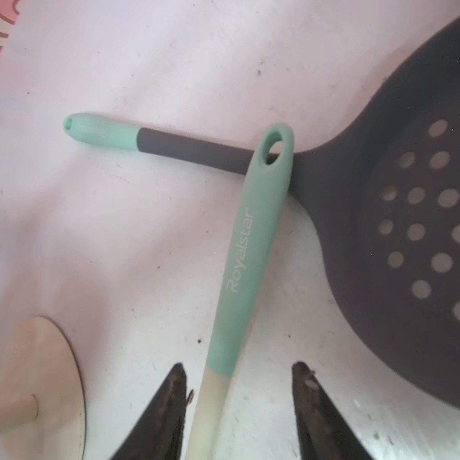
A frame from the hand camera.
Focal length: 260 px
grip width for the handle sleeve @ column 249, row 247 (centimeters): 2
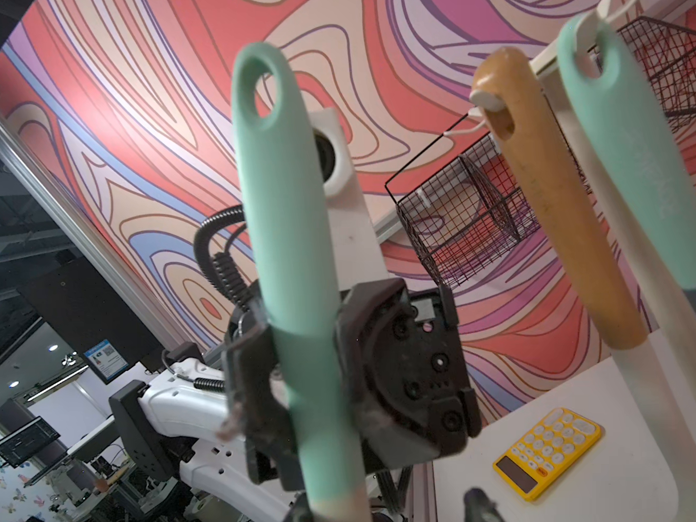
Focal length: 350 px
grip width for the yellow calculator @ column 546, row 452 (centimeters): 7
